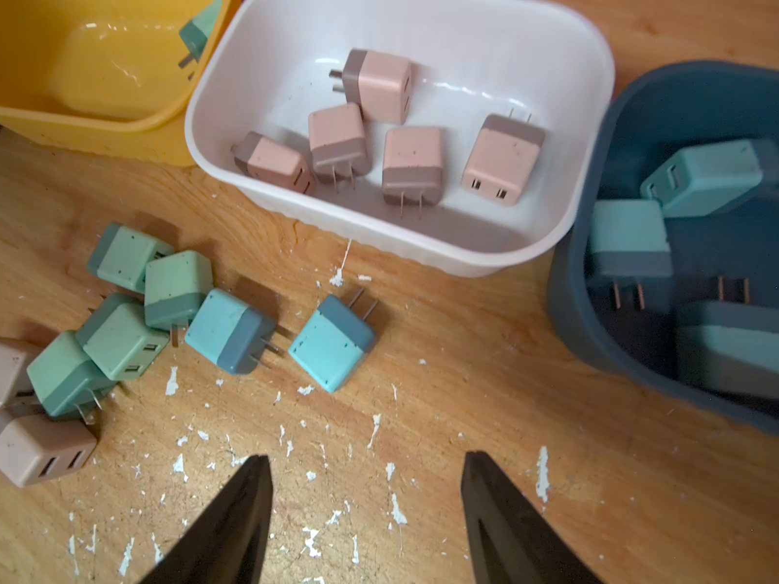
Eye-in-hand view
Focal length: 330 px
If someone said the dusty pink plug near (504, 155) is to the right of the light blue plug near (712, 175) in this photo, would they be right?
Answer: no
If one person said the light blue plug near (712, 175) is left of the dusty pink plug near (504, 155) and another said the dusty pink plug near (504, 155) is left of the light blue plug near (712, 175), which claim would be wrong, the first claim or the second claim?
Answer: the first claim
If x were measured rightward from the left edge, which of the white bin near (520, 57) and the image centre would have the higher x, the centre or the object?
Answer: the object
